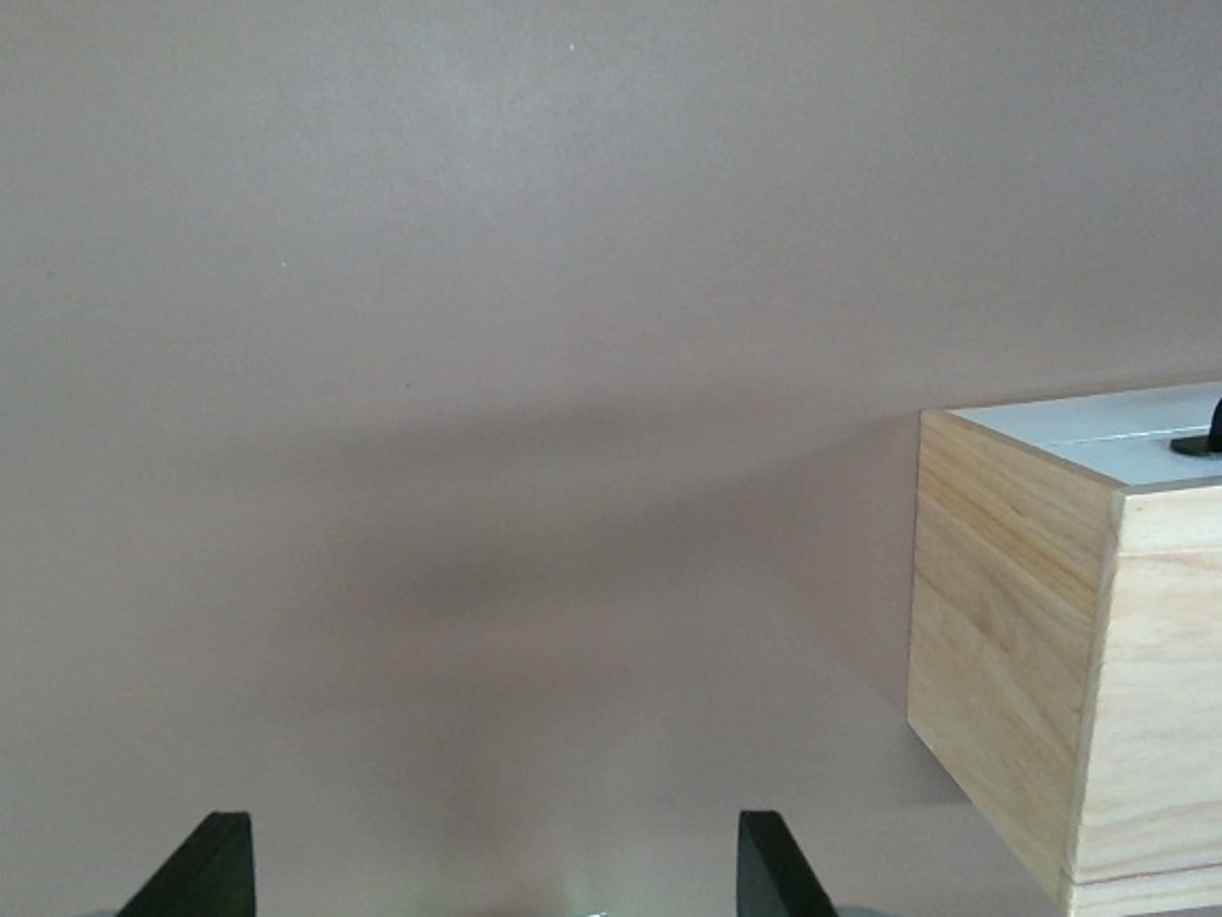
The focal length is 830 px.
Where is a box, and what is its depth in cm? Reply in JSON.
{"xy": [1068, 535], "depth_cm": 43.3}
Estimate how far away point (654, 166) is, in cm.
51.4
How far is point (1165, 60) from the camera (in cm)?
50.6
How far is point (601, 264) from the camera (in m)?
0.532
